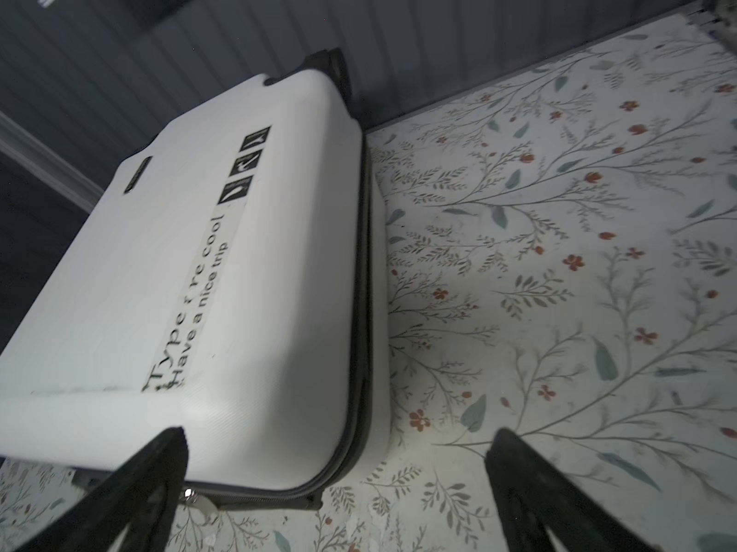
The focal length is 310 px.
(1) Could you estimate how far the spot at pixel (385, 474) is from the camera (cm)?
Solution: Somewhere near 28.9 cm.
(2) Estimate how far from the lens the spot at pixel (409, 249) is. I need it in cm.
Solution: About 40.4 cm from the camera.
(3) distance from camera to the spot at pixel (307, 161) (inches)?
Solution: About 8.7 in from the camera.
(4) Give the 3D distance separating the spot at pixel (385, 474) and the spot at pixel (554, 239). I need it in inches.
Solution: Roughly 10.9 in in a straight line.
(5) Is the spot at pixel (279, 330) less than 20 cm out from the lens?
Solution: yes
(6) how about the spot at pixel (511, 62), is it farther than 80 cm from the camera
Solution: no
